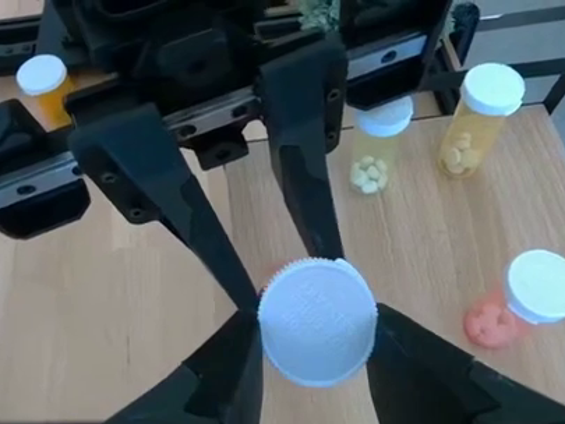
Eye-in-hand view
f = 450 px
If the white cap located at (317,313) is struck on the side facing away from the yellow bottle located at (491,99), which way does it get knocked from the camera's view, right or left?
1: left
2: right
2
If the white cap located at (317,313) tows the yellow bottle located at (491,99) behind it, which way is the pair heading in the image, left or right?
1: right
2: left
2
If a curtain were drawn across the photo starting from the left edge, would the medicine bottle located at (382,120) be hidden before the centre is?
1: no
2: yes
1
With fake shallow focus locked on the nearest part of the scene, which of the medicine bottle located at (382,120) or the white cap located at (317,313) would look softer?
1: the medicine bottle
2: the white cap
1
